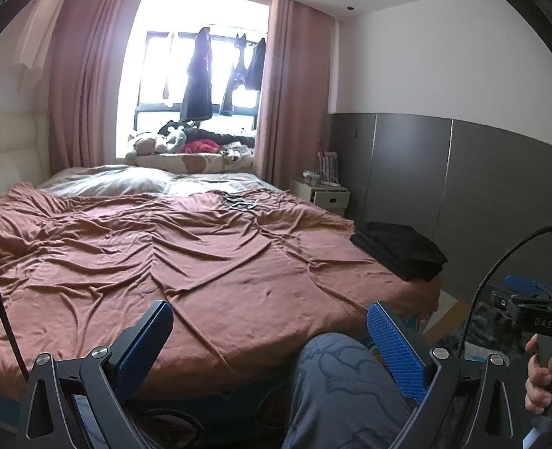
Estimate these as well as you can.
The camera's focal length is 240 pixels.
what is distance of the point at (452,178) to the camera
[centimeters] 115.6 cm
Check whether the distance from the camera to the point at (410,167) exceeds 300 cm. No
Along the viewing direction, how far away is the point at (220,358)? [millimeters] 293 mm
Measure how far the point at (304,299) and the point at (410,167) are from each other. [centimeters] 143.7 cm
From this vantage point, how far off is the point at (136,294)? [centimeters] 39.4 cm
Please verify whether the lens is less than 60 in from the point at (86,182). Yes
